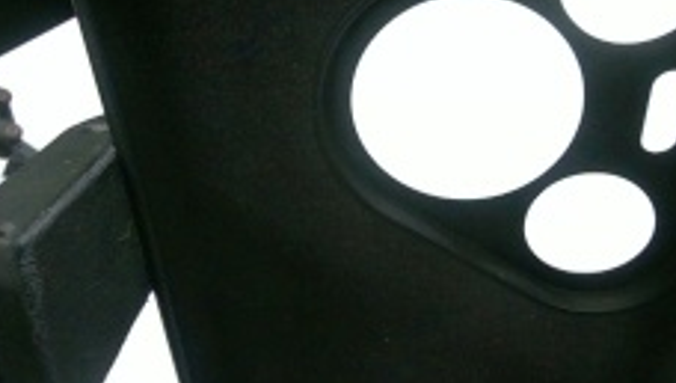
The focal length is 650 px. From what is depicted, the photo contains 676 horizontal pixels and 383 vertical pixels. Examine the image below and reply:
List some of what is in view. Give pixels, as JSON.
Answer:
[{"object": "black phone case", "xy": [342, 289]}]

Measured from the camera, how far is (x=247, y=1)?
7.1cm

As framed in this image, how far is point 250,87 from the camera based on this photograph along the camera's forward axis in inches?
2.99

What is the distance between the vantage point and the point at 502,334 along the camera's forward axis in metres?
0.09

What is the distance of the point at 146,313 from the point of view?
0.34 m

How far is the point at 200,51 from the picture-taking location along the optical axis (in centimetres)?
7.4

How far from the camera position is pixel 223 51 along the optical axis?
0.243ft

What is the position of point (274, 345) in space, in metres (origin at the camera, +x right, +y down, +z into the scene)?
(-0.009, 0.021, 0.092)

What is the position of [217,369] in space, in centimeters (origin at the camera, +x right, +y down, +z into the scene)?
(-1.7, 2.5, 9.5)

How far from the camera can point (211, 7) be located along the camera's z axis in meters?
0.07

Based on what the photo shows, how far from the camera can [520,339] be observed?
3.37 inches
